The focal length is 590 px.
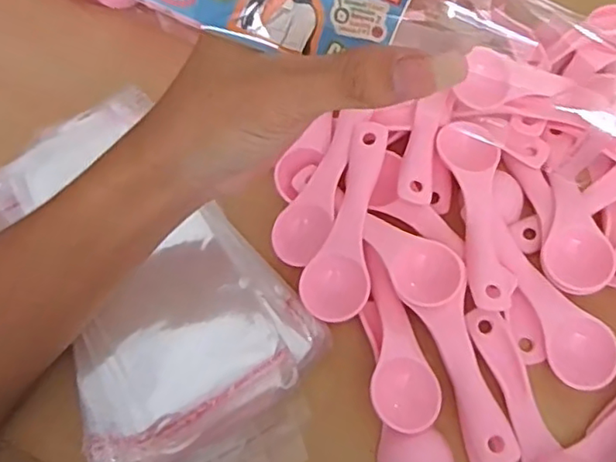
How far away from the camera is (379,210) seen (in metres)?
0.32

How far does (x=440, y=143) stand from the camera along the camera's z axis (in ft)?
1.08

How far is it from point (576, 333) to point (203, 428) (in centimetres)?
19.0

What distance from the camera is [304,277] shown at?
31.0cm

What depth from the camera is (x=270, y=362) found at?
27.8 centimetres

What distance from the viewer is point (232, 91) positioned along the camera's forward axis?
0.705ft

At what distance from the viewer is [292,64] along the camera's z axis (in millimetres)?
199

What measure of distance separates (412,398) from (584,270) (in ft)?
0.37

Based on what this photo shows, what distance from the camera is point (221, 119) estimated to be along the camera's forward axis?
0.22 meters

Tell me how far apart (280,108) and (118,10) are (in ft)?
0.94

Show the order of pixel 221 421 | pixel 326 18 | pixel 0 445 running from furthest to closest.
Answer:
pixel 0 445 → pixel 221 421 → pixel 326 18

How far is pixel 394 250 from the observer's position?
1.004ft

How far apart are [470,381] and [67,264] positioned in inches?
7.49

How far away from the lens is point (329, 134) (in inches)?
13.57

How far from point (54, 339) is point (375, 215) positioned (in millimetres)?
169

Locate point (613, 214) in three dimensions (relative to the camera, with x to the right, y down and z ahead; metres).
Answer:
(0.173, -0.010, 0.318)

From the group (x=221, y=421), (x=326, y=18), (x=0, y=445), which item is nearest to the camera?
(x=326, y=18)

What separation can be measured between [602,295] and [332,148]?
172mm

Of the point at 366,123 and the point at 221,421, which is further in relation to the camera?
the point at 366,123

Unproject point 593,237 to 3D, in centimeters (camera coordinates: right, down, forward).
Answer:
(15.2, 0.3, 30.1)

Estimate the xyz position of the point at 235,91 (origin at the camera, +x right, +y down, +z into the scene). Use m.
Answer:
(-0.026, -0.051, 0.215)

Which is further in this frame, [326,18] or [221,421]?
[221,421]
